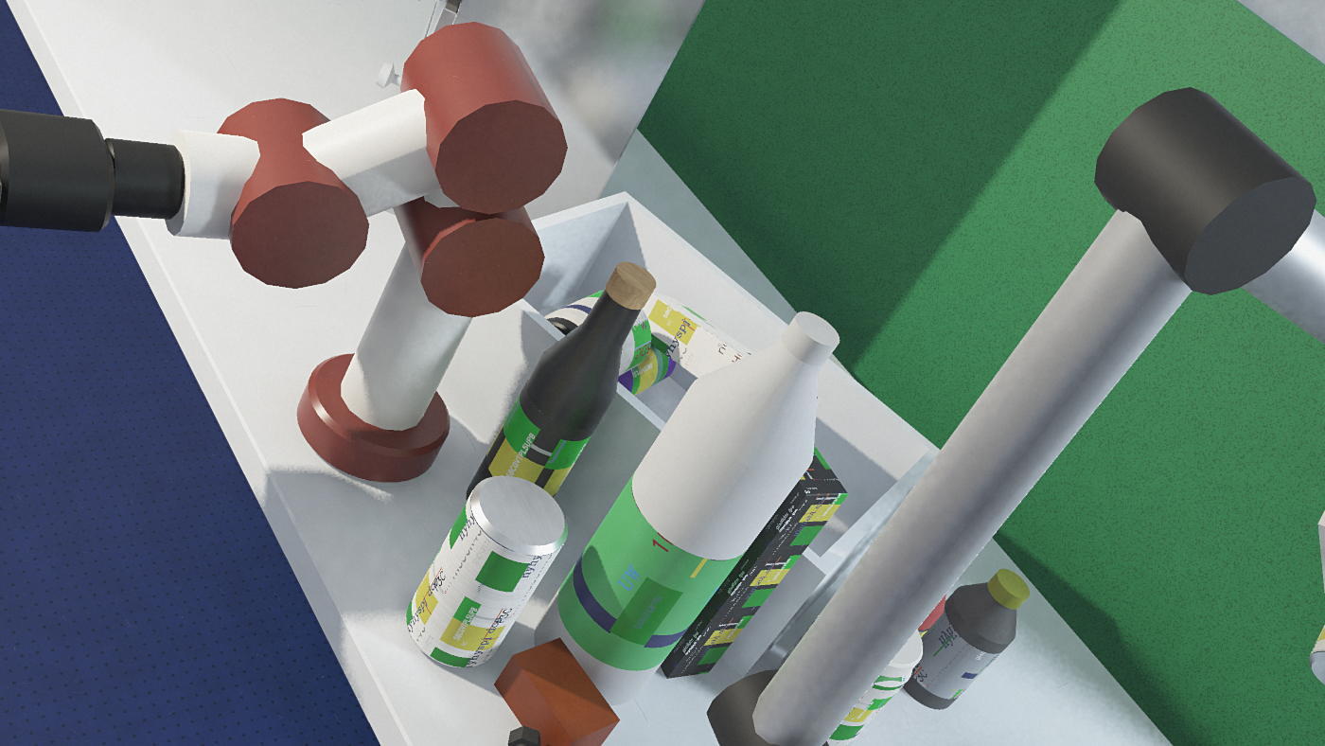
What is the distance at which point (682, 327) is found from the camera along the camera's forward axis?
109.4 centimetres

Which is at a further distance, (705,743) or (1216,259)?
(705,743)

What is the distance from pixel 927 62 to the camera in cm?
141.5

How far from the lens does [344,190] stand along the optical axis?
2.578 feet

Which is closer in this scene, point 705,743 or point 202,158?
point 202,158

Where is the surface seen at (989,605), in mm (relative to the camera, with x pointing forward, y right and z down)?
(1003, 254, 181)

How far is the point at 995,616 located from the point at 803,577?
7.22 inches

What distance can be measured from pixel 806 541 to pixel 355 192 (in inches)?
14.70

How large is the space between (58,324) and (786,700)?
5.744 feet

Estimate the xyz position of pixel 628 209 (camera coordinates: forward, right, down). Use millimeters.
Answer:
(1201, -31, -152)

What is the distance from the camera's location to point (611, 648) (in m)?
0.850

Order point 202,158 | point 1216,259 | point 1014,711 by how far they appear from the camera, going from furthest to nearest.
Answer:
point 1014,711 → point 202,158 → point 1216,259

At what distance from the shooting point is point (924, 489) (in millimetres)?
628

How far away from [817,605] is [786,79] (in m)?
0.730

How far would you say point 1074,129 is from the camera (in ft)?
4.246

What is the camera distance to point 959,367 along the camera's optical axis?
4.608 ft

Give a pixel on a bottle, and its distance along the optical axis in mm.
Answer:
(569,389), 889 mm

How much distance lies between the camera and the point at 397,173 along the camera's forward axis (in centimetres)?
79.5
